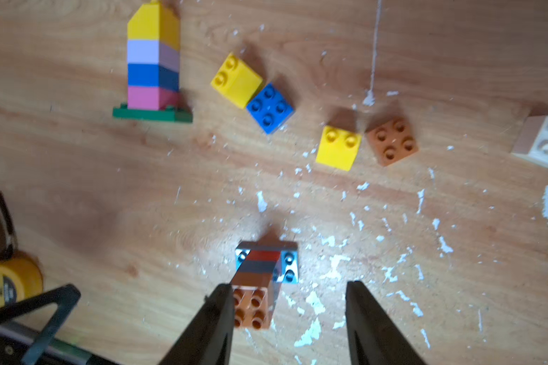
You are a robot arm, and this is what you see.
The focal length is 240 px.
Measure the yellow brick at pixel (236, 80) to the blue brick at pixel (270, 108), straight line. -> Approximately 3.7 centimeters.
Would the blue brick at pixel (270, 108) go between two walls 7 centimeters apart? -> yes
